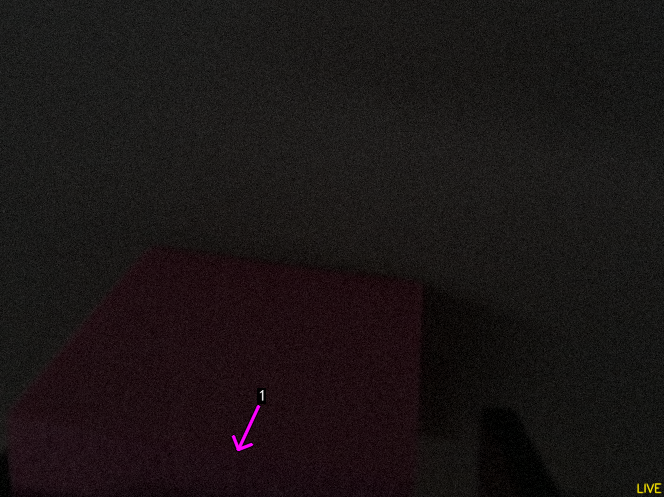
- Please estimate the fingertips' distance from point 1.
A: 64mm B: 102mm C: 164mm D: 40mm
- A
